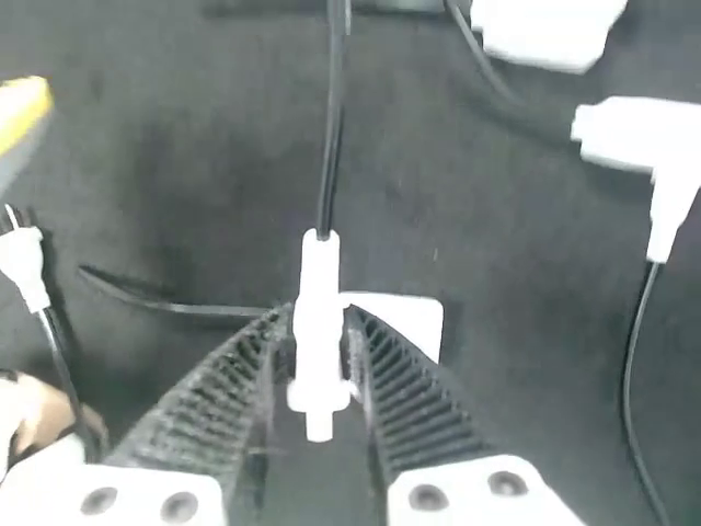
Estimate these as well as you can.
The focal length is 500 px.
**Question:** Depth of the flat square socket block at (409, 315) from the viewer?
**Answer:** roughly 23.5 cm

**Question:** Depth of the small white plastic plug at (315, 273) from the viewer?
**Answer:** roughly 12.8 cm

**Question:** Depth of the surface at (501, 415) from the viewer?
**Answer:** roughly 23.5 cm

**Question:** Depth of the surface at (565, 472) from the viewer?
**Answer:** roughly 23.2 cm

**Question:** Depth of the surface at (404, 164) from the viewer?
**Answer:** roughly 23.9 cm

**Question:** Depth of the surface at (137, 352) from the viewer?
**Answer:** roughly 24.8 cm

